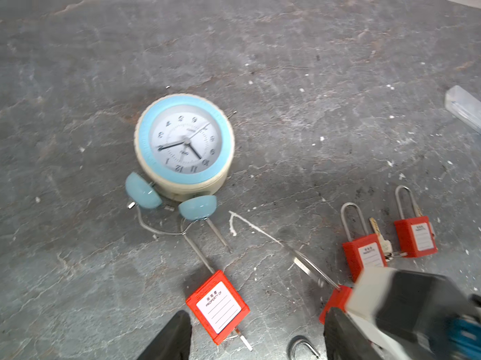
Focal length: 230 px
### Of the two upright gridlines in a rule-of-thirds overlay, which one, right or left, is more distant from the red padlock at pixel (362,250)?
Left.

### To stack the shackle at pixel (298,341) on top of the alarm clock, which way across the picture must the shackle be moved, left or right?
Left.

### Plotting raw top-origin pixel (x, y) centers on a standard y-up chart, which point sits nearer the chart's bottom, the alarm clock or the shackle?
The alarm clock.

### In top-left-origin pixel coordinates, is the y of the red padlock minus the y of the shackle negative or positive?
Negative.

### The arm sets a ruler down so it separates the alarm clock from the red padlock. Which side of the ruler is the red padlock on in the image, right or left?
Right.

